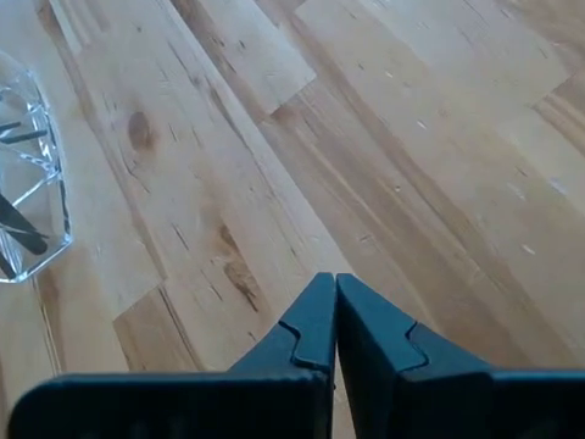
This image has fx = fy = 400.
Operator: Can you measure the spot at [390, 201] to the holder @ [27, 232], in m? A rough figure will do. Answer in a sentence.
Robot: Measured point to point, the spot at [390, 201] and the holder @ [27, 232] are 0.22 metres apart.
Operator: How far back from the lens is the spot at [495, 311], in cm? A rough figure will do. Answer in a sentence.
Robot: The camera sees the spot at [495, 311] at a depth of 16 centimetres.
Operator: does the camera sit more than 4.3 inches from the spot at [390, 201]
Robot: Yes
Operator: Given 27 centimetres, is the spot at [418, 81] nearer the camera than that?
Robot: Yes
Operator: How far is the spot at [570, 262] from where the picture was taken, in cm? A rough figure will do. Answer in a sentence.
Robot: In this image, the depth of the spot at [570, 262] is roughly 15 centimetres.
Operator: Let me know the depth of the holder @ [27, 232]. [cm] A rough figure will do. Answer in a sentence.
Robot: The depth of the holder @ [27, 232] is 25 centimetres.
